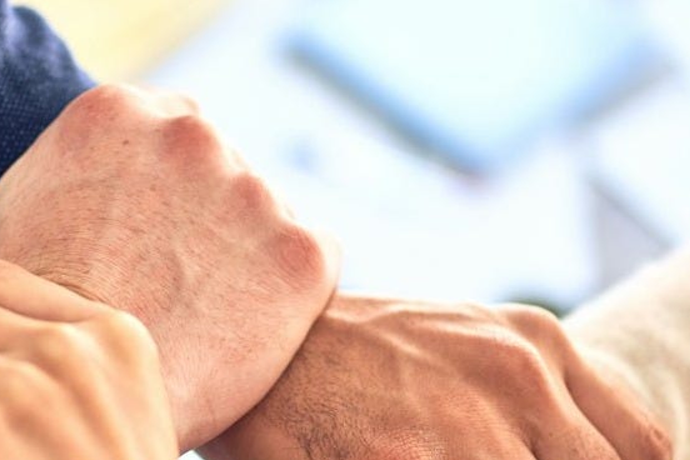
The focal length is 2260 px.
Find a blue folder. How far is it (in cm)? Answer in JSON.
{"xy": [476, 38], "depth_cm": 158.7}
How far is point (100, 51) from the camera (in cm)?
219.0
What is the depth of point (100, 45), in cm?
220.2
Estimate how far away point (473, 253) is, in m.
1.430
